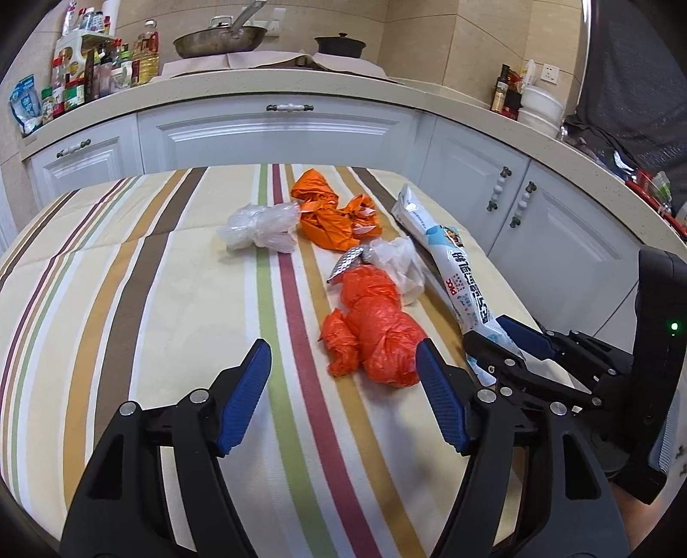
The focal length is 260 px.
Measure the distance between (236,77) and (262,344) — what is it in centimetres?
60.3

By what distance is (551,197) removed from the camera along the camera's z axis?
40.2cm

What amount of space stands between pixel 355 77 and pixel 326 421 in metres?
0.701

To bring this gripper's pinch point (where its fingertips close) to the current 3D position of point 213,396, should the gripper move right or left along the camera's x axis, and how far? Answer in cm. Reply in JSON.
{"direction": "left", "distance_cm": 4.4}

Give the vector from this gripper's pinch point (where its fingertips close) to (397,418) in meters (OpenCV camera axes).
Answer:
(0.031, 0.047, 0.005)

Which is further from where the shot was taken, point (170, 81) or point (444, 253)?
point (170, 81)

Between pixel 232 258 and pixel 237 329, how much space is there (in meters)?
0.076

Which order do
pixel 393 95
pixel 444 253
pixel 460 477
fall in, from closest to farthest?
pixel 460 477 < pixel 444 253 < pixel 393 95

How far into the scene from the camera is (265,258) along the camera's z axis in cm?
22.4

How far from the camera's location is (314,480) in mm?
104

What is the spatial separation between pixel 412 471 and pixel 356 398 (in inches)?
2.18

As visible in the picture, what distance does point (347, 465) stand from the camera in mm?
112

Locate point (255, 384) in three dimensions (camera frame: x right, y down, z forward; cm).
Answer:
(-3.7, 4.4, 9.9)

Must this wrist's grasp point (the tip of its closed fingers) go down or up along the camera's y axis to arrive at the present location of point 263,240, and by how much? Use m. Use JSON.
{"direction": "up", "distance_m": 0.065}

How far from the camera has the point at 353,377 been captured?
0.153m

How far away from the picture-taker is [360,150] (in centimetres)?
69.9

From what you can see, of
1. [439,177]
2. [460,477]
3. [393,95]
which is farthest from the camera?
[439,177]

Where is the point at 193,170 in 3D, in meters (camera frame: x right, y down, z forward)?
(-0.252, -0.179, 0.366)

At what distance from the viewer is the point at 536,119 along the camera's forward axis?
2.047ft

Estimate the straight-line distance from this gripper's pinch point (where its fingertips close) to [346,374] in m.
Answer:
0.031

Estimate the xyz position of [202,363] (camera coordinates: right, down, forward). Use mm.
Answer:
(-89, 53, 142)

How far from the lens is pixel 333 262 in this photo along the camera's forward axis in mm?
233

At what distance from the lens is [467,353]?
16.4 cm

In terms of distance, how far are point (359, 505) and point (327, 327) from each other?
0.104 meters

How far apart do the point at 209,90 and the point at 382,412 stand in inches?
25.73

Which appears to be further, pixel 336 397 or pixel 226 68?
pixel 226 68

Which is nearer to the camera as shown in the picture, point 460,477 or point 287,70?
point 460,477
